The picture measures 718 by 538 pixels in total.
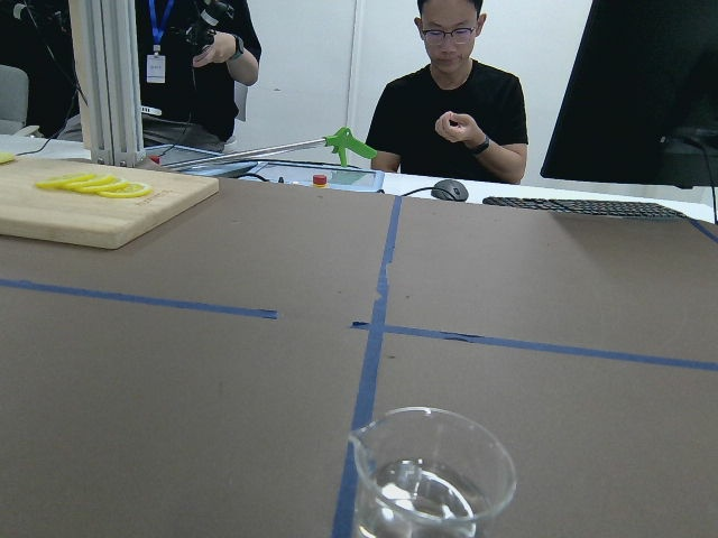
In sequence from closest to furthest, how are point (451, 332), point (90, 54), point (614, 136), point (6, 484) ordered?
1. point (6, 484)
2. point (451, 332)
3. point (90, 54)
4. point (614, 136)

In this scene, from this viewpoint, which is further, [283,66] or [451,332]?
[283,66]

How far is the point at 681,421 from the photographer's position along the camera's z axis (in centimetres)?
29.3

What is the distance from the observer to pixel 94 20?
0.66 meters

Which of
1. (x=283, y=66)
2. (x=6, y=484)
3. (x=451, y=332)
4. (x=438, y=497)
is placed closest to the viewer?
(x=438, y=497)

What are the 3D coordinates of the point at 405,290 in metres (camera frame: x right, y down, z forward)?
(0.037, 0.020, 0.430)

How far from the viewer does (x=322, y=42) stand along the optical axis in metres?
2.46

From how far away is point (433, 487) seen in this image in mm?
190

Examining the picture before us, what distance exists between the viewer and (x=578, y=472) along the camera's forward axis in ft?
0.82

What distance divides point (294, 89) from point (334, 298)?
7.674ft

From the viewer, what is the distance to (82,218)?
481 millimetres

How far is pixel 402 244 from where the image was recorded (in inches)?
21.24

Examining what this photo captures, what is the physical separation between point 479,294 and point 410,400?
0.17m

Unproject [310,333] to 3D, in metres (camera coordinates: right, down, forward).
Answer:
(-0.034, 0.045, 0.351)

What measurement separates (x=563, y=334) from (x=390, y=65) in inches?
91.63

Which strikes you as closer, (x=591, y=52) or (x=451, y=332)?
(x=451, y=332)

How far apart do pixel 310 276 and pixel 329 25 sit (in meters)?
2.29

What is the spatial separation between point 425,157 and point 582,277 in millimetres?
1198

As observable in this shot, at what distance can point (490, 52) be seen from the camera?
2428 millimetres

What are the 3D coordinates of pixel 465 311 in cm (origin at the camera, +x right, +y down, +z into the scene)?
(8.2, 3.4, 40.5)

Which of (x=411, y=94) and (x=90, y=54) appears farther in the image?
(x=411, y=94)

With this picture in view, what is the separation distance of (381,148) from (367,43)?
3.358 feet

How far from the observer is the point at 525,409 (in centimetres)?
29.2
